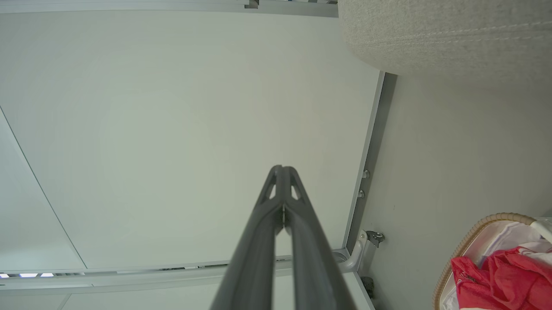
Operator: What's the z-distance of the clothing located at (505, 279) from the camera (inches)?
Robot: 11.1 inches
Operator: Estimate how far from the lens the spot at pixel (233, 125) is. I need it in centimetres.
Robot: 72.7 centimetres
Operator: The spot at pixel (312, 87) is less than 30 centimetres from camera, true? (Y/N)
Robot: N
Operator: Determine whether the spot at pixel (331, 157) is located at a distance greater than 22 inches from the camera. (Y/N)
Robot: Y
